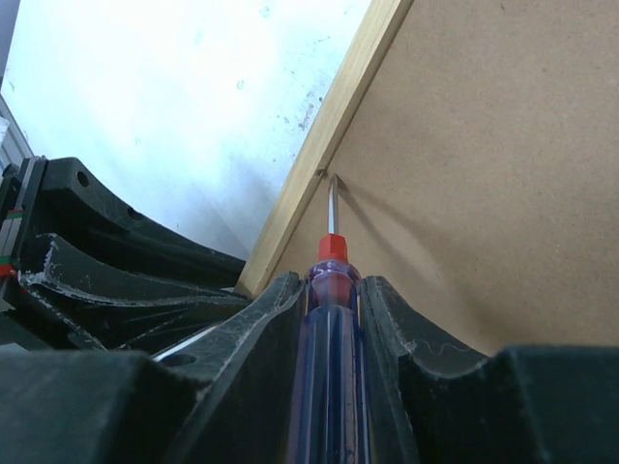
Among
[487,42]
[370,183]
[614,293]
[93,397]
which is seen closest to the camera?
[93,397]

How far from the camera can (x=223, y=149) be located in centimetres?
28.8

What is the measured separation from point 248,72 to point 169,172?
0.105m

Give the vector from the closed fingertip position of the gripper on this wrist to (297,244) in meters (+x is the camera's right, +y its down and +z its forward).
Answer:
(-0.015, -0.011, 0.097)

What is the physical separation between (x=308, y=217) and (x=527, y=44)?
13.6cm

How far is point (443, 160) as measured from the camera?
189mm

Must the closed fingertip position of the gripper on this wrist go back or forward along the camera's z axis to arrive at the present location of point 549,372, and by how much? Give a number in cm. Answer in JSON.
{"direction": "back", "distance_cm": 11.8}

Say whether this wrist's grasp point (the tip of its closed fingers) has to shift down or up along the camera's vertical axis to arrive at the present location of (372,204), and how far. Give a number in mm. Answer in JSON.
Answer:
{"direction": "up", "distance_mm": 32}

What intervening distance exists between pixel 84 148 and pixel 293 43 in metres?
0.263

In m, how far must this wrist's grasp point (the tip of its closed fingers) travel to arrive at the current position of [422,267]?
0.067

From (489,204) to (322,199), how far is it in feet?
0.298

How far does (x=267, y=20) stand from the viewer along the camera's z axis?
0.841 ft

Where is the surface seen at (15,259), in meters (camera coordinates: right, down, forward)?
(-0.112, 0.011, 0.168)

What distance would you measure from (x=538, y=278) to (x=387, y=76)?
118 mm

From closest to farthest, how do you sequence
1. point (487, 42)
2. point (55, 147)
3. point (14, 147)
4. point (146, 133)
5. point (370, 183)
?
point (487, 42) < point (370, 183) < point (146, 133) < point (55, 147) < point (14, 147)

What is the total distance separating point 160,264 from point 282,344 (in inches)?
6.53

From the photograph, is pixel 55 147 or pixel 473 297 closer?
pixel 473 297

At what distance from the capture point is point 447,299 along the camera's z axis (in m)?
0.190

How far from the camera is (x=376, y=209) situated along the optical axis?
21.2 cm

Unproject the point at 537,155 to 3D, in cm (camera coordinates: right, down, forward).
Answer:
(9.2, -3.1, 16.3)

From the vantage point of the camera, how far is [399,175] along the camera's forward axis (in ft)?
0.669

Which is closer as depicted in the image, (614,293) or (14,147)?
(614,293)

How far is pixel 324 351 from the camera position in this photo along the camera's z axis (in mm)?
109

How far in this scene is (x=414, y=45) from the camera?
0.195m

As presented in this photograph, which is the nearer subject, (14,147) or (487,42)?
(487,42)

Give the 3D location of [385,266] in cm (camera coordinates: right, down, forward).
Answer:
(3.9, 1.7, 21.1)

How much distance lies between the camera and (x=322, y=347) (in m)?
0.110
